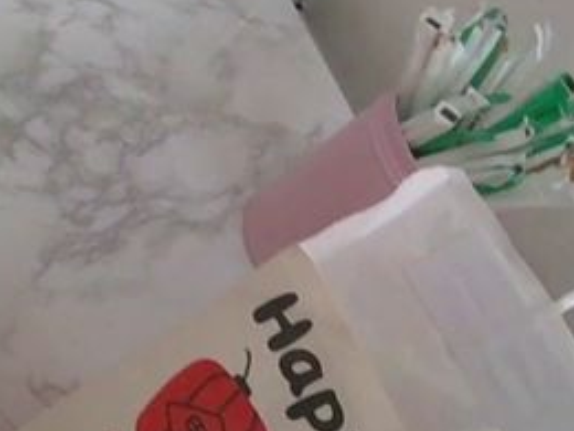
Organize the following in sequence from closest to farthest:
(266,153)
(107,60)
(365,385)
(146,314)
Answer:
(365,385), (146,314), (107,60), (266,153)

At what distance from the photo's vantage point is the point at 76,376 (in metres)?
0.49

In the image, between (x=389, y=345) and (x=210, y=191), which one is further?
(x=210, y=191)

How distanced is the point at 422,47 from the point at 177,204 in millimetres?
201

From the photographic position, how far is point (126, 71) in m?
0.64

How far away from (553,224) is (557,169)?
281 millimetres

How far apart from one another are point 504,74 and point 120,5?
0.30m

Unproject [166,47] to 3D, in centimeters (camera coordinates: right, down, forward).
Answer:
(-9.7, -13.5, 68.2)

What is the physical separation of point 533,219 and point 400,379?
460 mm

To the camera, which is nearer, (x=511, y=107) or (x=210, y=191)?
(x=511, y=107)

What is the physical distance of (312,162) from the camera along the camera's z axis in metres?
0.60

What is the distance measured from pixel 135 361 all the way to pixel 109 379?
18mm

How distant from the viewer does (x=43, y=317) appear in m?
0.49

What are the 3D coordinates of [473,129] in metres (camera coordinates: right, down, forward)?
(0.109, -0.051, 0.515)

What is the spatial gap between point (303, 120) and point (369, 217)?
0.47 meters

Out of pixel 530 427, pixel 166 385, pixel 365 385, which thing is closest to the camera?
pixel 365 385

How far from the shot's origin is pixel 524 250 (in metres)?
0.80

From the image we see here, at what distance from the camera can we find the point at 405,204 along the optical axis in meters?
0.32

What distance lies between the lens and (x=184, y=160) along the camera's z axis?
24.88 inches

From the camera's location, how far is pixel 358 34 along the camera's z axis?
885mm

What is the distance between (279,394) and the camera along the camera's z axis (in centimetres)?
25.7

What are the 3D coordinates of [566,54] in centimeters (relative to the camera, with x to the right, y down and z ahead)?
(23.9, -13.9, 75.1)
